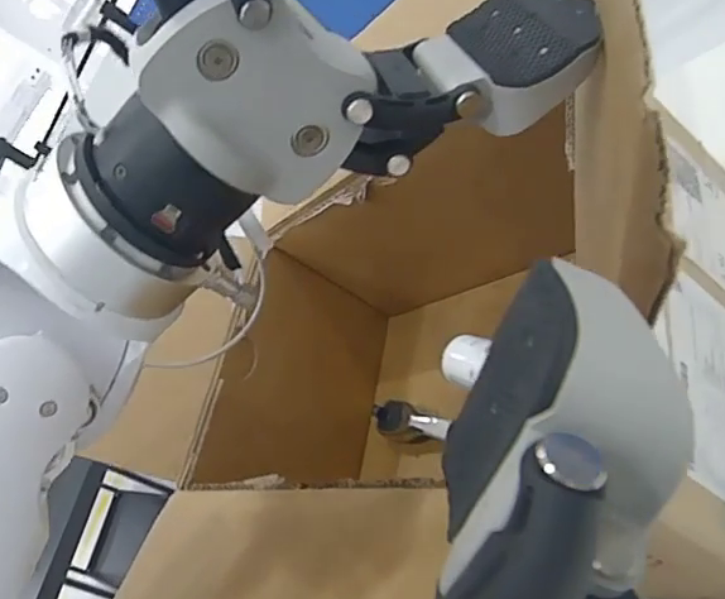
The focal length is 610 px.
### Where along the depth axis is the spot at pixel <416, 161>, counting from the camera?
43.1 cm

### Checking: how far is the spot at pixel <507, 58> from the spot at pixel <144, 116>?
12.3 cm

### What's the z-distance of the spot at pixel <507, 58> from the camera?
20.8 cm

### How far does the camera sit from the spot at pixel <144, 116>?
19.3 cm

